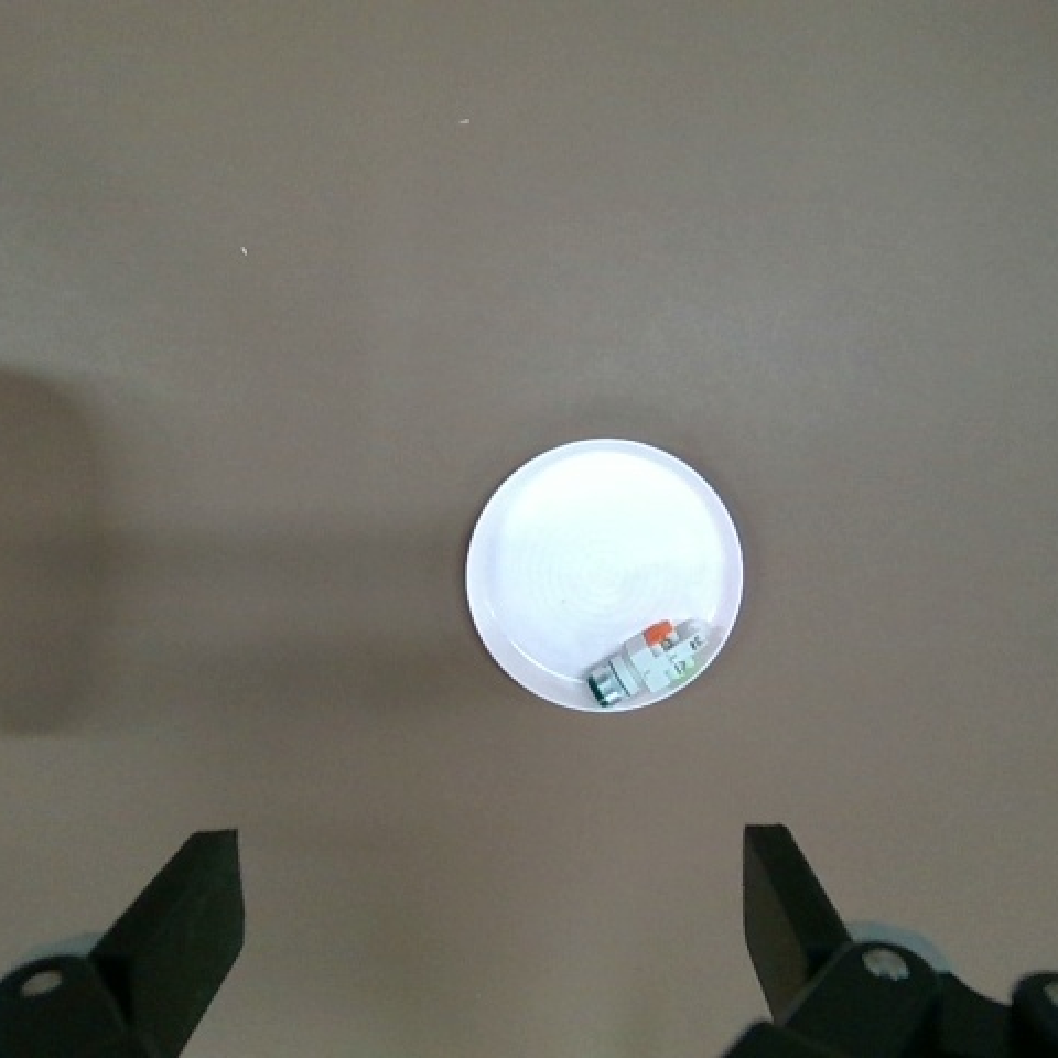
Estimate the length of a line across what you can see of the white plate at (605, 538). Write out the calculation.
Physical size ~ 18.4 cm
Opposite edges: (468, 575), (741, 575)
Apparent size = 741 - 468 = 273 px
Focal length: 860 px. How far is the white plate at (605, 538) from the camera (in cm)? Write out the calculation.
Distance from the camera = focal length * physical size / apparent size = 860 * 18.4 / 273 = 58.0 cm
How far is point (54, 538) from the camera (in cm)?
58.7
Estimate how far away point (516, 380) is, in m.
0.571
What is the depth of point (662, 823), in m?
0.610
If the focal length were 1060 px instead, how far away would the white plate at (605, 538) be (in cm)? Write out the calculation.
Distance from the camera = focal length * physical size / apparent size = 1060 * 18.4 / 273 = 71.4 cm
